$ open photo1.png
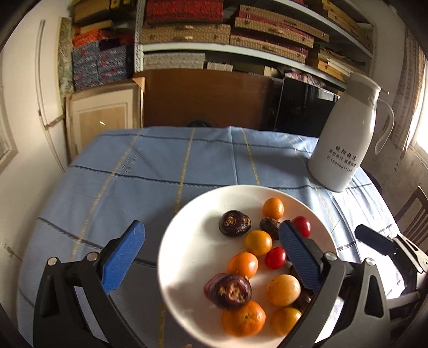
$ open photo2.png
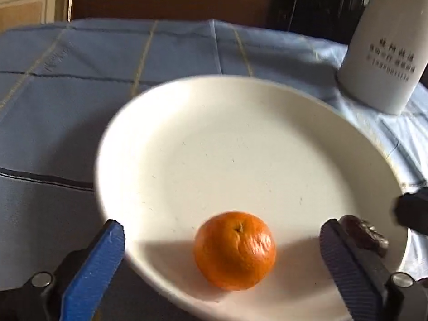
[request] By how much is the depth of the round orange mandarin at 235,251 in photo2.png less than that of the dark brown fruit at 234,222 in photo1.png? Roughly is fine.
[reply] 4 inches
